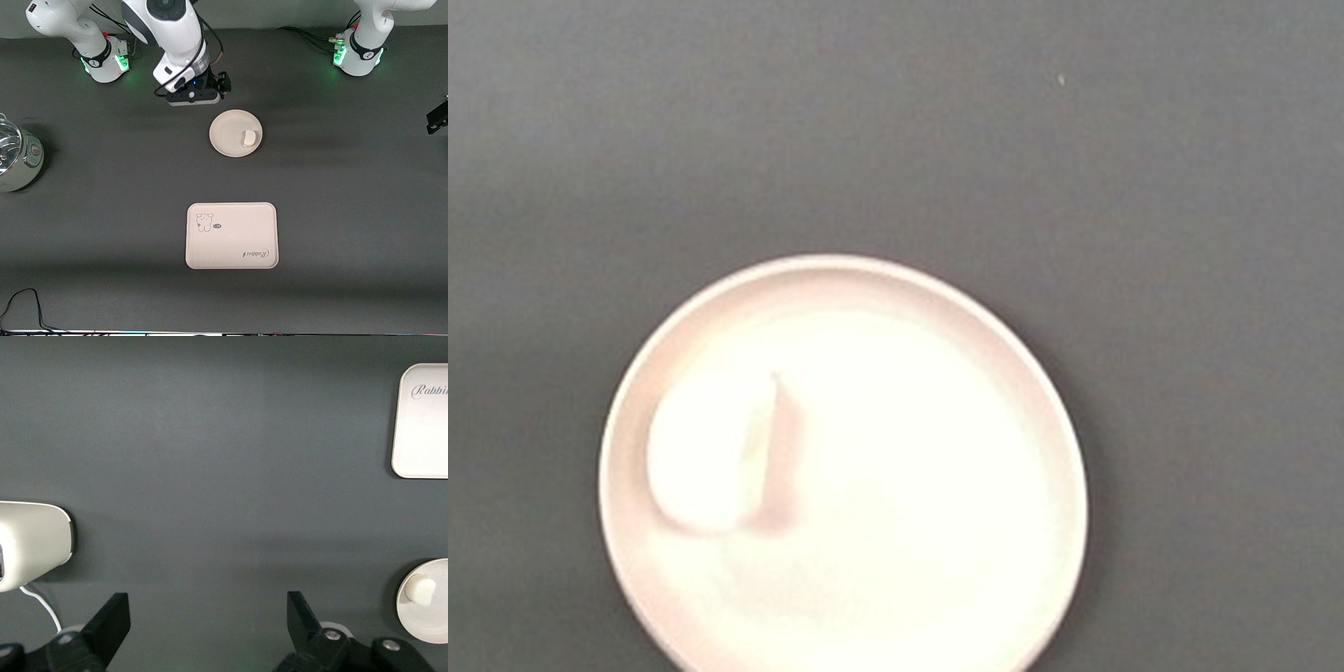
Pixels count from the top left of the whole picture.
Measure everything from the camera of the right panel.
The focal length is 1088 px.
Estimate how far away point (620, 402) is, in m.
0.425
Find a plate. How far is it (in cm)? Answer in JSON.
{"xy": [897, 603], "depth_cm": 44.9}
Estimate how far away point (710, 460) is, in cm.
40.6
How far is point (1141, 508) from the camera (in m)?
0.444
